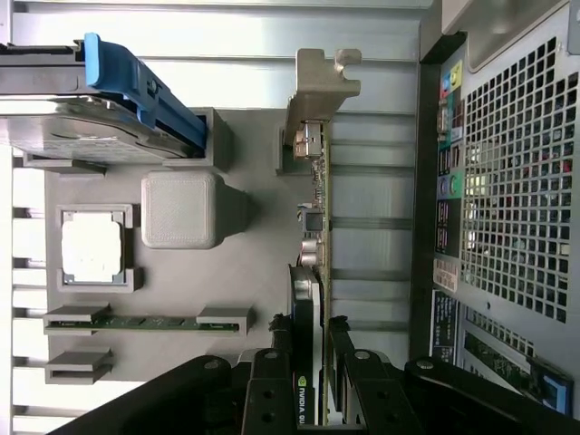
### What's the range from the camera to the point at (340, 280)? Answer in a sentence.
The distance between the camera and the point at (340, 280) comes out to 27.6 cm.

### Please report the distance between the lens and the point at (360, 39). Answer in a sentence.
The estimated depth of the point at (360, 39) from the camera is 26.7 cm.

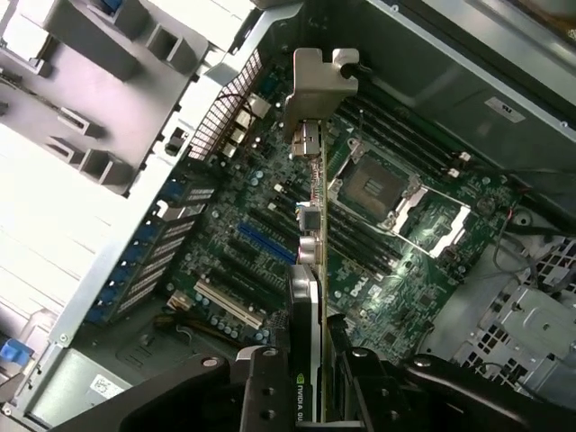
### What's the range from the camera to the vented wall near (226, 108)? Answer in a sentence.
The distance between the camera and the vented wall near (226, 108) comes out to 32.9 cm.

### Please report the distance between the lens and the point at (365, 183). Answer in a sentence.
The estimated depth of the point at (365, 183) from the camera is 39.0 cm.

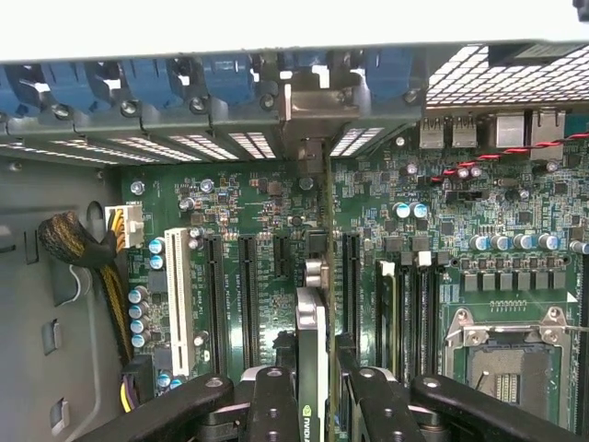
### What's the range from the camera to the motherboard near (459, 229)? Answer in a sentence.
The distance between the camera and the motherboard near (459, 229) comes out to 21.6 cm.

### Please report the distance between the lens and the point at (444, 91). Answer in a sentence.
The estimated depth of the point at (444, 91) from the camera is 15.3 cm.

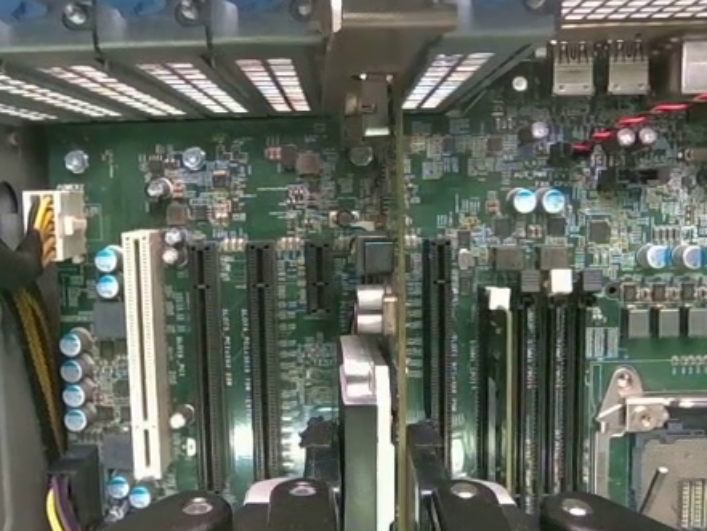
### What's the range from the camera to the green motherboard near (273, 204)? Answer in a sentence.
The distance between the camera and the green motherboard near (273, 204) comes out to 22.2 cm.

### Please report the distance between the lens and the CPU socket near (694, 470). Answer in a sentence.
The estimated depth of the CPU socket near (694, 470) from the camera is 23.3 cm.

